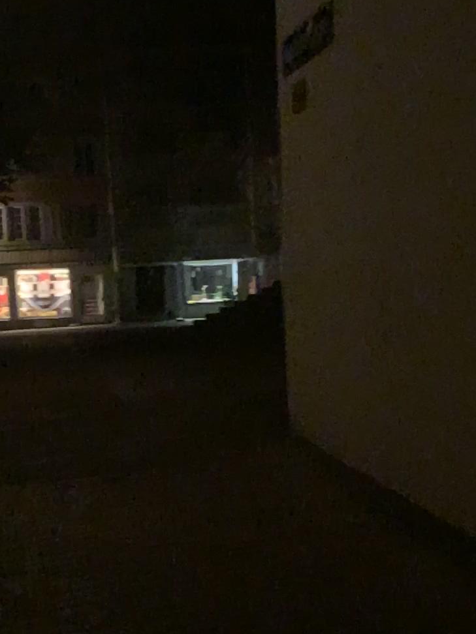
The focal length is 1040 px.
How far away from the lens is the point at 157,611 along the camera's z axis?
3952 mm

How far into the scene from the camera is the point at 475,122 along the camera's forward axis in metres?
4.09

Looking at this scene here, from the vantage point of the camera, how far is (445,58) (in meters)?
4.31

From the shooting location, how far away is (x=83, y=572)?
4.45m

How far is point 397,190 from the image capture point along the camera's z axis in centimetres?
490

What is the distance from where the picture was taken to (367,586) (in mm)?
4121

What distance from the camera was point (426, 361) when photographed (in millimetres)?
4617

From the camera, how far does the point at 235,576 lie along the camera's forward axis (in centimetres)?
431

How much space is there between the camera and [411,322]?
188 inches
